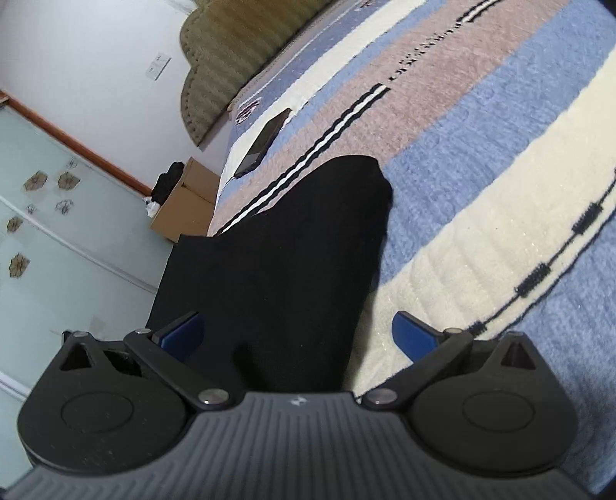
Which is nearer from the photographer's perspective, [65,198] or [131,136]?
[65,198]

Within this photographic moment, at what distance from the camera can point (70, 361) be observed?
0.061 m

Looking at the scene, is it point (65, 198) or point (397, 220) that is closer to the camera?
point (397, 220)

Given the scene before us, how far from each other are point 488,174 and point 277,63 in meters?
1.234

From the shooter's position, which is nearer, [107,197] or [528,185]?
[528,185]

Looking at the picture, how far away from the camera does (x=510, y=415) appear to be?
4.0cm

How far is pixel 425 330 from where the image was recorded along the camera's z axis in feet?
0.320

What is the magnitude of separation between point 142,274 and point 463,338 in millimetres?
1630

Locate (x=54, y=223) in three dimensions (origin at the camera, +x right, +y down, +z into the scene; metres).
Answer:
(-1.333, -0.121, 1.124)

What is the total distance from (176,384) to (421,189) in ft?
0.552

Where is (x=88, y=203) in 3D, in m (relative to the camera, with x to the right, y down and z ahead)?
(-1.288, -0.258, 1.388)

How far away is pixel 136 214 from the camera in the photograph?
5.432 feet

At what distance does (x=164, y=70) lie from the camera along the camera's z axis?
4.443 ft

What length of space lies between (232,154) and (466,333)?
64.1 cm

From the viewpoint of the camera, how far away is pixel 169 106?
4.944ft

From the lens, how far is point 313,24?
110.3 centimetres

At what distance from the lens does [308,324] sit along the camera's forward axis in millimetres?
143
